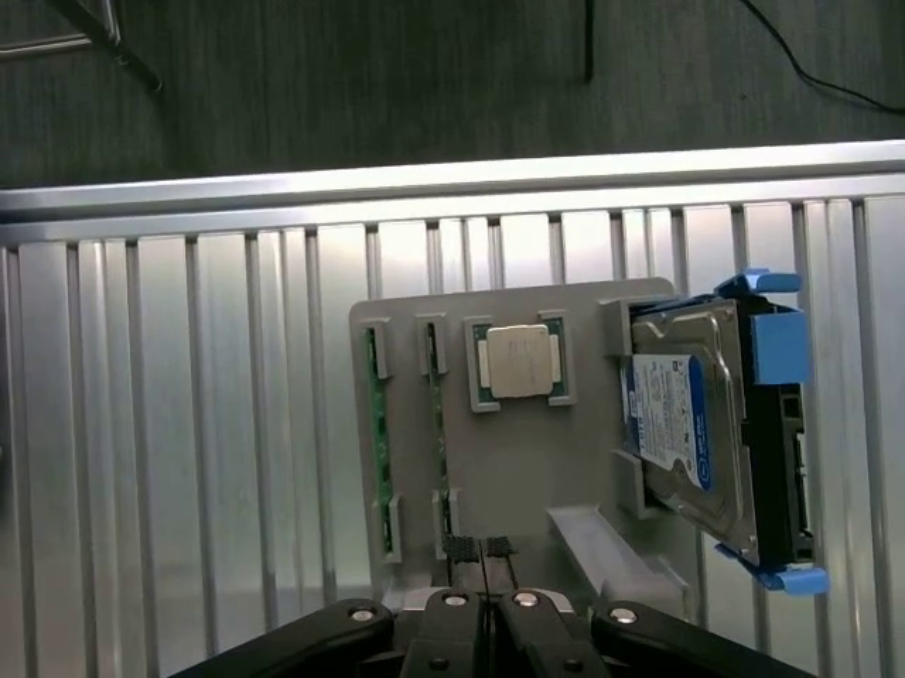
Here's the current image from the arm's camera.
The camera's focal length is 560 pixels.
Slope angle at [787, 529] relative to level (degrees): 3
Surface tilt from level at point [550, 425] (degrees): 2
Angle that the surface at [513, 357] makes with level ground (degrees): 1
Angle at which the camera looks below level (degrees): 88
